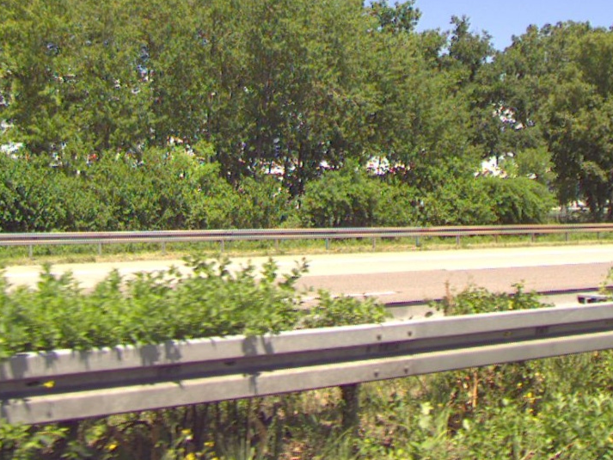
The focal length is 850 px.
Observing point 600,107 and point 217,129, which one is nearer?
point 217,129

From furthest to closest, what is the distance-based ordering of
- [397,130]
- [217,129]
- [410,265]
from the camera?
1. [397,130]
2. [217,129]
3. [410,265]

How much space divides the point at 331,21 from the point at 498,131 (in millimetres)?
25663

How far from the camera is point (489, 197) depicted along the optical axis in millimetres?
36930

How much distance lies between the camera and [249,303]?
4.30m

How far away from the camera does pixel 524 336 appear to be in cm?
542

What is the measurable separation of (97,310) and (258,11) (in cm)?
2955

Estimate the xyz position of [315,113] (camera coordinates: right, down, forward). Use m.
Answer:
(0.30, -4.28, 32.28)

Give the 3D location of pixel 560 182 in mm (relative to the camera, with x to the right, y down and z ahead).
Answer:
(12140, -2263, 42555)

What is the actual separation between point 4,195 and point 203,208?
6674mm

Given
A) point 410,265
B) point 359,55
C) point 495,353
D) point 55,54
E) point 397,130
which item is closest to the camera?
point 495,353

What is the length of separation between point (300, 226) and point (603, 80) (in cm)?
2118

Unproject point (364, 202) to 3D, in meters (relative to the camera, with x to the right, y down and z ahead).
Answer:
(2.16, -1.04, 33.06)

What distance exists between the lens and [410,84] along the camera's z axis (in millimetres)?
36031

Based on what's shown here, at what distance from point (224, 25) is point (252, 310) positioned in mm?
33193

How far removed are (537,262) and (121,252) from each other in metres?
10.6

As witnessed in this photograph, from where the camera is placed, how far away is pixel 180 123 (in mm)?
32985

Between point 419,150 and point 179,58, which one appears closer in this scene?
point 179,58

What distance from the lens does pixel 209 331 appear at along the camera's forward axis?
13.3 ft

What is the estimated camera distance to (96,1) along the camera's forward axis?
27.7 m

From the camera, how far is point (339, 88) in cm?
3094

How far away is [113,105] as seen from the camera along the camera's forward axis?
2746 cm

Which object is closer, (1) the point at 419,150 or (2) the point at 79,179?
(2) the point at 79,179
